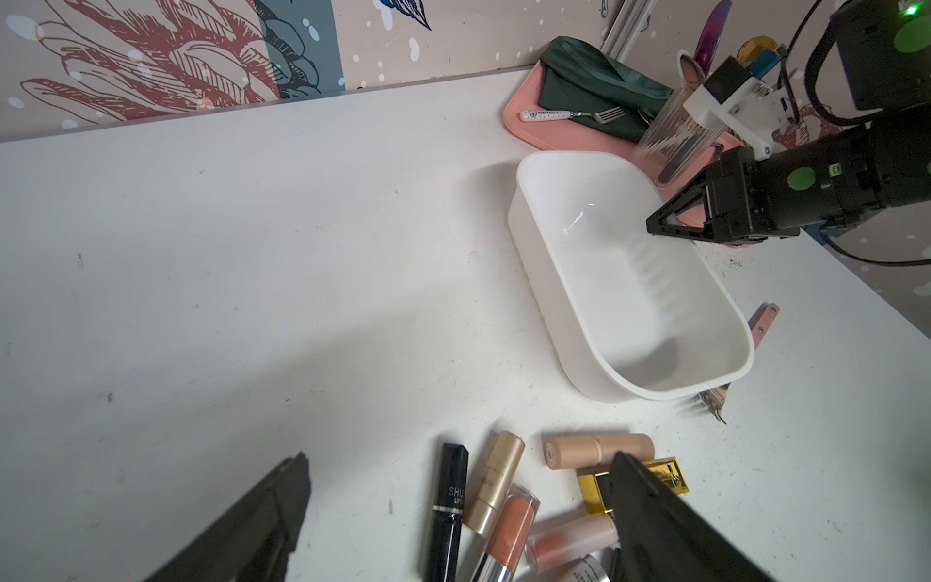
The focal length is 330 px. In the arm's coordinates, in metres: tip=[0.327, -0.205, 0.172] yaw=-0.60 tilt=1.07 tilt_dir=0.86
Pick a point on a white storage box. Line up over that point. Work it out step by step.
White storage box: at (648, 328)
Spot straight below the gripper: (412, 498)
Gap right in the picture ≈ 0.232 m
Gap up in the picture ≈ 0.142 m
Picture right, in the arm's axes = (cos(yaw), sin(yaw)) = (cos(-0.60), sin(-0.60)) = (0.825, -0.565)
Picture up, in the arm's axes = (-sin(yaw), cos(yaw)) = (0.565, 0.825)
Move = gap right × picture right + gap up × picture up = 0.232 × (0.825, -0.565) + 0.142 × (0.565, 0.825) = (0.272, -0.014) m
Target = tip + move = (0.327, -0.205) + (0.272, -0.014) = (0.599, -0.219) m
Length of the move = √(0.272² + (-0.014)²) = 0.272 m
Already lined up (within 0.02 m)? 0.272 ≥ 0.02, so no
